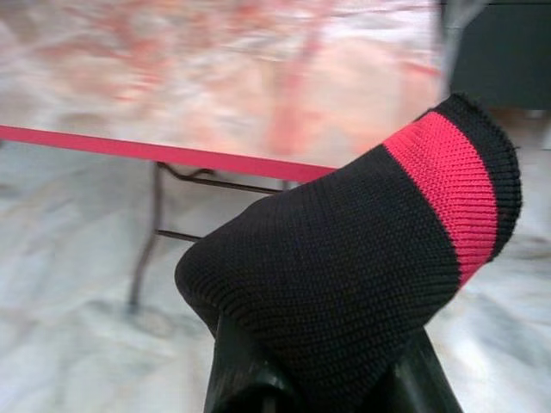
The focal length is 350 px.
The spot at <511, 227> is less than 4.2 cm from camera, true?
no

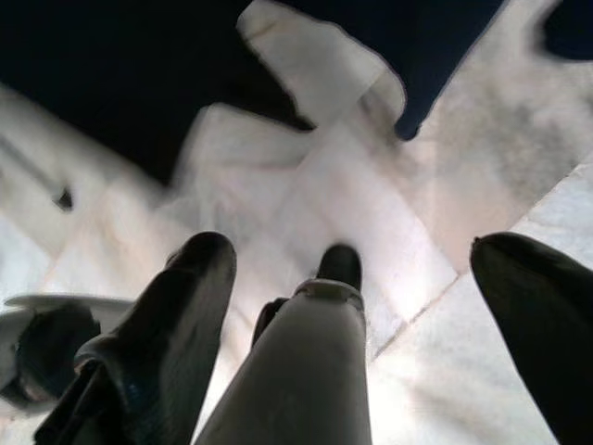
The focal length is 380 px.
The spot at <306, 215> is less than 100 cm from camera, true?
yes

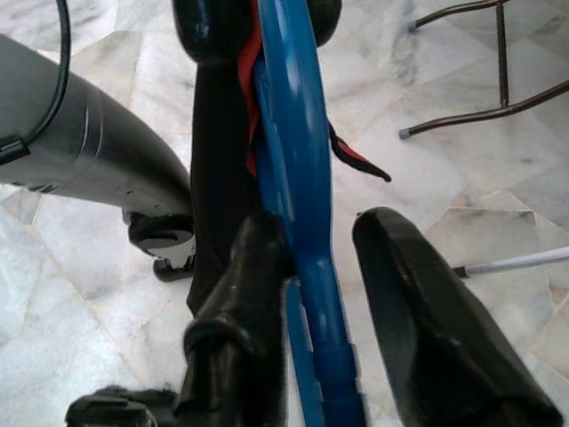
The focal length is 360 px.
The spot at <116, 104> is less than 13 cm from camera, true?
no

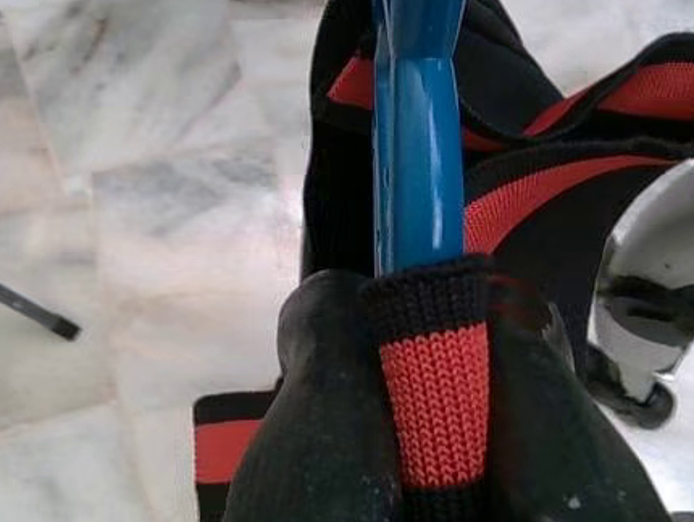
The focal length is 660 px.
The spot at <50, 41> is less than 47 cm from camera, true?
no

